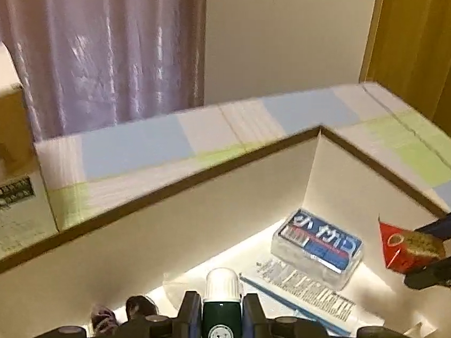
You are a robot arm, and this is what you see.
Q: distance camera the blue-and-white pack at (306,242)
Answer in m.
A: 0.377m
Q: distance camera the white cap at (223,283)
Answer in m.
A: 0.148m
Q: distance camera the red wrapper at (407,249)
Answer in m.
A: 0.252m
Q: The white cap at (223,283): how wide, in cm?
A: 1.2cm
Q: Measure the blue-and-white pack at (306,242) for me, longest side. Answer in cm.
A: 8.4cm
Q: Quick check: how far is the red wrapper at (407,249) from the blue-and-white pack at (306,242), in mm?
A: 133mm
